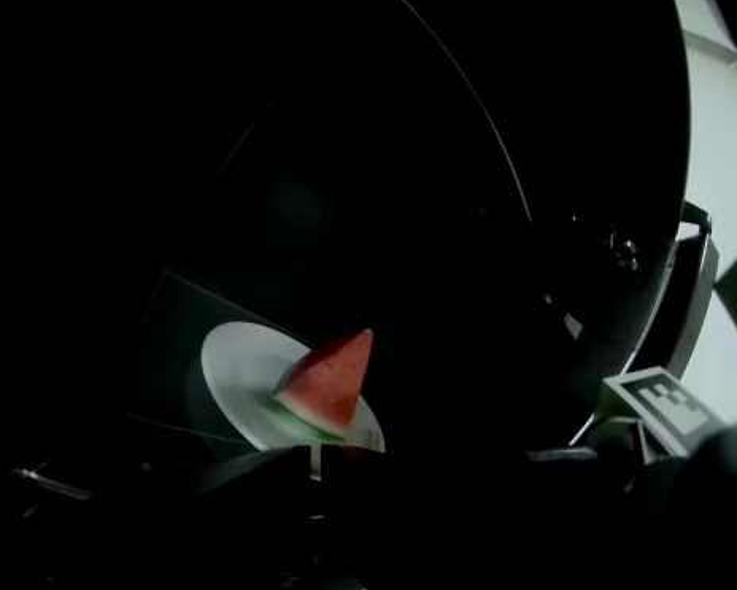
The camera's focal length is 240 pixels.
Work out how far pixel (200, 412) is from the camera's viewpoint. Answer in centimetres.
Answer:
27.0
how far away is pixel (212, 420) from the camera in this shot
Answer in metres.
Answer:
0.284
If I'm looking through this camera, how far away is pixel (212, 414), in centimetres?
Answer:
28.1
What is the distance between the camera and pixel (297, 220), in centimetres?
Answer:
26.4
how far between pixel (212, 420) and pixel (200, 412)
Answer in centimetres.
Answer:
2.5
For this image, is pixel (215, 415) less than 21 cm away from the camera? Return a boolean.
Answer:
false
